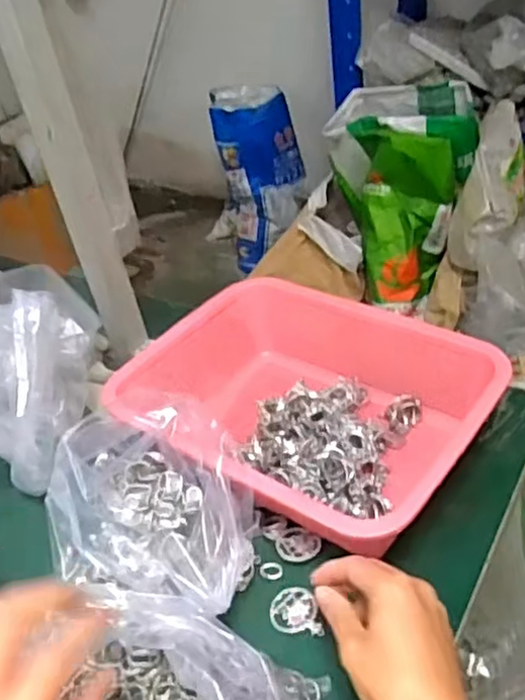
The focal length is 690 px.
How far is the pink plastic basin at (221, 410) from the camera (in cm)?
60.7
